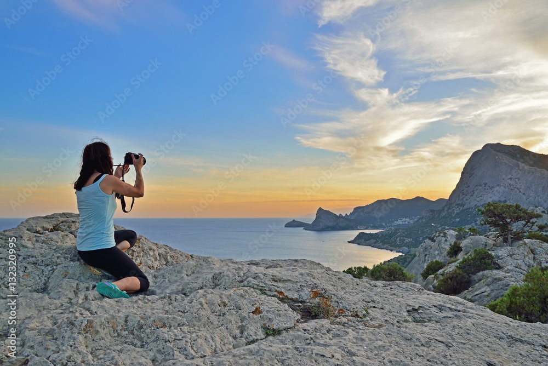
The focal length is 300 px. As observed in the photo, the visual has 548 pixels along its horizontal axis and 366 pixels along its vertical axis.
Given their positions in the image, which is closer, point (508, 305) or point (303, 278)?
point (303, 278)

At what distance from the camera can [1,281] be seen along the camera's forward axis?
4.48m

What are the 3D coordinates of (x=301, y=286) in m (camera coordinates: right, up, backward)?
(0.45, -1.71, -4.88)

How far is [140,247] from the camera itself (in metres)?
6.52

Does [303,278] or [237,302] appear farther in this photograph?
[303,278]

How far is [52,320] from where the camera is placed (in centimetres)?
348

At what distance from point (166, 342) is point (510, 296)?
1114cm

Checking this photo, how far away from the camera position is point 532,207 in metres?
47.6

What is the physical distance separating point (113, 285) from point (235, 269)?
1.88m

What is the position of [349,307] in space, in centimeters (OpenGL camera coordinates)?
(118, -195, -464)

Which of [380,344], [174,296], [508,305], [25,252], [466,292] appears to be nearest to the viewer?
[380,344]

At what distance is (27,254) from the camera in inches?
201

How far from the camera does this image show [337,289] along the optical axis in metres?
5.23

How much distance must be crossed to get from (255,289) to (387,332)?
6.46 feet

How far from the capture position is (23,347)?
10.2 ft

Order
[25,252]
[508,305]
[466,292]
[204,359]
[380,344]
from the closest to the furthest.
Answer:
[204,359], [380,344], [25,252], [508,305], [466,292]

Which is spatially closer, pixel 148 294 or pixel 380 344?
pixel 380 344

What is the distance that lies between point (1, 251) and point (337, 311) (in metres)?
5.57

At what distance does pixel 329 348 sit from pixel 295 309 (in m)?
1.01

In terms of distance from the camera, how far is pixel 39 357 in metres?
2.94

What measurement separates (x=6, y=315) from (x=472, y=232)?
4963cm

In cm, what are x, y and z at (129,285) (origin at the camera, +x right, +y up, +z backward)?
(-217, -154, -446)

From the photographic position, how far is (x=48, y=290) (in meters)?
4.62
